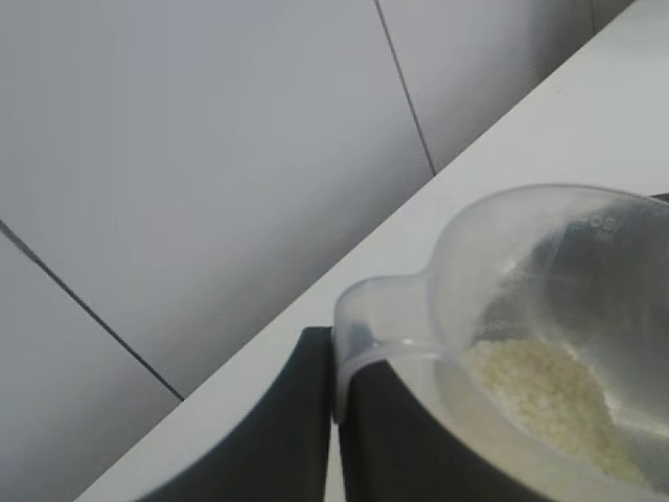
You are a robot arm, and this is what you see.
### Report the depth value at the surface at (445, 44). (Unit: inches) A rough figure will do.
About 24 in

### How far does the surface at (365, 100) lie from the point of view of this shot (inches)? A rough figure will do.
About 23 in

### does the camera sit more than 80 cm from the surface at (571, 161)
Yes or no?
No

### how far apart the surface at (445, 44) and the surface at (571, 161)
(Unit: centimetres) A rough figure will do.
About 21 cm

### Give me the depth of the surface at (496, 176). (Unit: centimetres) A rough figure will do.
About 52 cm

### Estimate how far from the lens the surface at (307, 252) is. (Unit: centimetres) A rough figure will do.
About 59 cm

